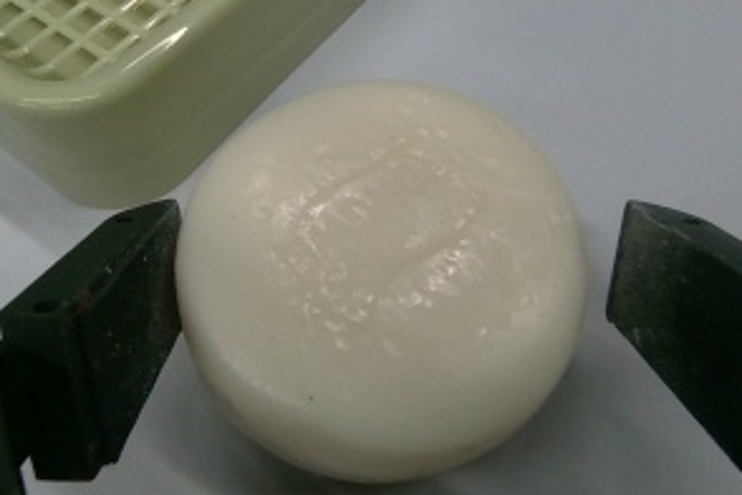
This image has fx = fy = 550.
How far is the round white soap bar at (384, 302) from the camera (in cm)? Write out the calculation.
Physical size ≈ 6.3 cm
Opposite edges: (349, 86), (413, 474)
Size in pixels = √((413 - 349)² + (474 - 86)²) = 393 px
Distance from the camera = focal length × physical size / size in pixels = 550 × 6.3 / 393 = 8.8 cm
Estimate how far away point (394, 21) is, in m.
0.154
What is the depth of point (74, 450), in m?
0.063
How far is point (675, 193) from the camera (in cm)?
12.9
